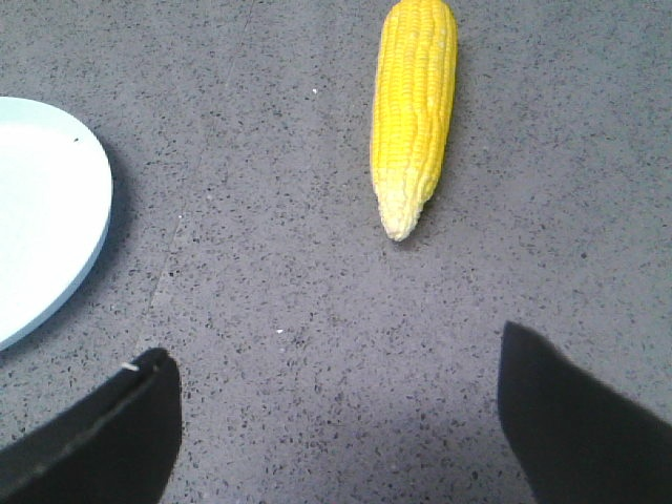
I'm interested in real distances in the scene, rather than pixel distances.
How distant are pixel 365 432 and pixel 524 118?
0.770 feet

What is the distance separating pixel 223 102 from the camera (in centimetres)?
36.3

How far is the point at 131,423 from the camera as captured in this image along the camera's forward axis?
0.09 metres

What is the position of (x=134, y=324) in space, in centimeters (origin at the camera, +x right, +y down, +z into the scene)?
(-10.5, 4.5, 27.7)

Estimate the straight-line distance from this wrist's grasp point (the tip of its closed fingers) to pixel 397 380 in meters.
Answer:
0.15

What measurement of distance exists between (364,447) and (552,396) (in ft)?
0.56

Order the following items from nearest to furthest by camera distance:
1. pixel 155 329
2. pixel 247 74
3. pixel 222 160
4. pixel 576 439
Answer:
pixel 576 439 → pixel 155 329 → pixel 222 160 → pixel 247 74

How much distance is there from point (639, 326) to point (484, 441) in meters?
0.11

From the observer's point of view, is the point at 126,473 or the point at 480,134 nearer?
the point at 126,473

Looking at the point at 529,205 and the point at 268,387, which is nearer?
the point at 268,387

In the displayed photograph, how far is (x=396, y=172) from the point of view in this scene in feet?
0.94

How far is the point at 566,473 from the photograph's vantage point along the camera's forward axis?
0.09 m

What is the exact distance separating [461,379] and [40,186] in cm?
27.2

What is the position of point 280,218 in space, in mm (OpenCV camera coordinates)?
(-31, -13, 312)

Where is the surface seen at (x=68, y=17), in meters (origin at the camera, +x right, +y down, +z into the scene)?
(-0.208, -0.175, 0.411)

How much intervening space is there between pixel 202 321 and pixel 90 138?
0.14 metres

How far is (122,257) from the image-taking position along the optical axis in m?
0.30

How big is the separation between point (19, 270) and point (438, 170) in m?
0.24

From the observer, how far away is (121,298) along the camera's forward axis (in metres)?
0.28

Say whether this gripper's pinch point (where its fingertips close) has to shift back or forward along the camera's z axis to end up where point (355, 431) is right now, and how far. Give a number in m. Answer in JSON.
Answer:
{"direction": "forward", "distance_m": 0.132}

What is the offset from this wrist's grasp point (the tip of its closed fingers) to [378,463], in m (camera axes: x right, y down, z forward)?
(0.018, 0.072, 0.124)

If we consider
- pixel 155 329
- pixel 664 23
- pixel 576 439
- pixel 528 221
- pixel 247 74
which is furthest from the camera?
pixel 664 23

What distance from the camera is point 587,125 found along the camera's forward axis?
351mm

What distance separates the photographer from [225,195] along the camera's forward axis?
1.051ft

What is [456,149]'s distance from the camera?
340mm

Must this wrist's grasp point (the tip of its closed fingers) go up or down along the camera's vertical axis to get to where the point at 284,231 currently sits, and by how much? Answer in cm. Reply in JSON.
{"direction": "up", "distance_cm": 3.7}

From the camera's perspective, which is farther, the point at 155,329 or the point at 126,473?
the point at 155,329
